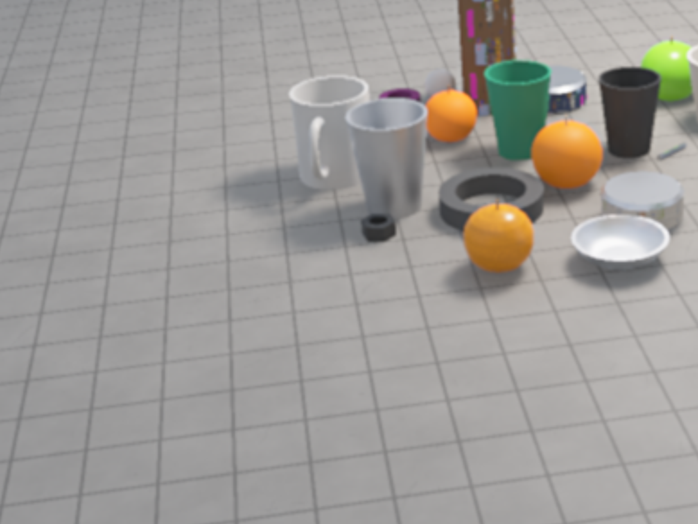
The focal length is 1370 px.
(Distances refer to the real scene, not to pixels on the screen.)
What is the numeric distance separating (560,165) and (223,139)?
449mm

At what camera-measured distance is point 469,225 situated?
1.32 meters

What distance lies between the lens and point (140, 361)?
1.25m

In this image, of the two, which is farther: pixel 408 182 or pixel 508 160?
pixel 508 160

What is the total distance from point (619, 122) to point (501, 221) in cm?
28.9

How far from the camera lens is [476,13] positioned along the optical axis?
1616 mm

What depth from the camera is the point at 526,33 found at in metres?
1.93

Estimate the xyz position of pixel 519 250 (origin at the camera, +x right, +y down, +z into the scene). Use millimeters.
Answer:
(162, -11, 1299)

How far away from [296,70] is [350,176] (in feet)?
1.27

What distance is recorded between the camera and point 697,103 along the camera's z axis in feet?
5.20

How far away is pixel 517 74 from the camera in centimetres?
156.6

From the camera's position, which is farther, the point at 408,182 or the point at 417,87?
the point at 417,87

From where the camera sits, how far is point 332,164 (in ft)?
4.97

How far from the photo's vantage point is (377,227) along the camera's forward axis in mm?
1404

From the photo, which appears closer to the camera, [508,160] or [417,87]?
[508,160]

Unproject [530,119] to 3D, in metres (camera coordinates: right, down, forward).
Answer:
(0.202, -0.159, 1.524)

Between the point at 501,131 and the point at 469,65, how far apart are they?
14.0cm
